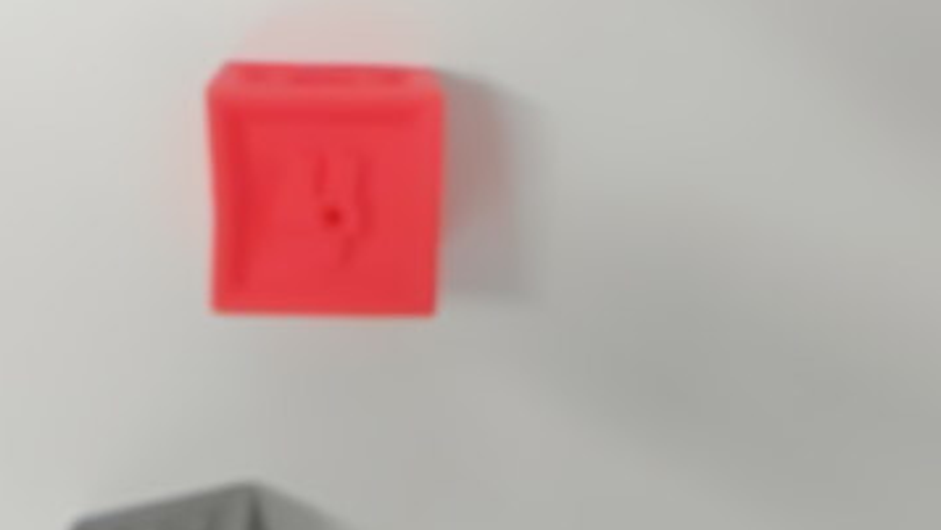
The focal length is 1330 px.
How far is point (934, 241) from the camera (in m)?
0.362
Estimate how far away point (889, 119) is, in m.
0.353
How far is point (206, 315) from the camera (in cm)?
36.7
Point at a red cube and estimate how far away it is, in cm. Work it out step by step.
Location: (325, 151)
Opposite edges: (215, 187), (441, 192)
Apparent size = sqrt((441 - 215)**2 + (192 - 187)**2) = 226 px
Actual size ~ 5.2 cm
Depth = focal length * actual size / apparent size = 1330 * 5.2 / 226 = 30.6 cm
